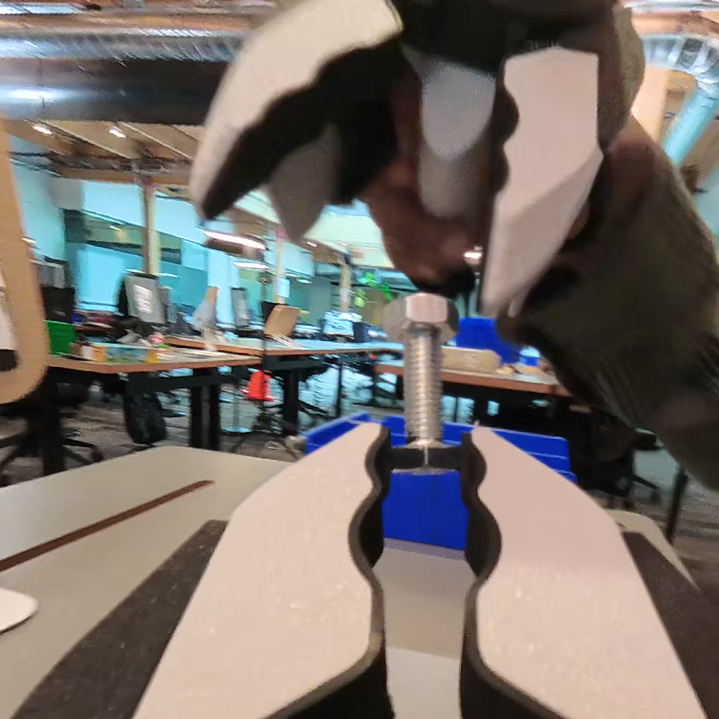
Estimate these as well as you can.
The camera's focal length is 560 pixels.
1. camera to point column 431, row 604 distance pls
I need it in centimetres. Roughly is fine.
43 cm.
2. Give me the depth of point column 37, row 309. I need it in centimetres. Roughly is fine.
47 cm.
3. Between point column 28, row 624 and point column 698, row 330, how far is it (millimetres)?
456 mm.
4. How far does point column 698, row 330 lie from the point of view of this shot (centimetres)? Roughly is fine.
28 cm.
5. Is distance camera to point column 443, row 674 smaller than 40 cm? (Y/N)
Y.
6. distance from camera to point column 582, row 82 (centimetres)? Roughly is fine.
17 cm.
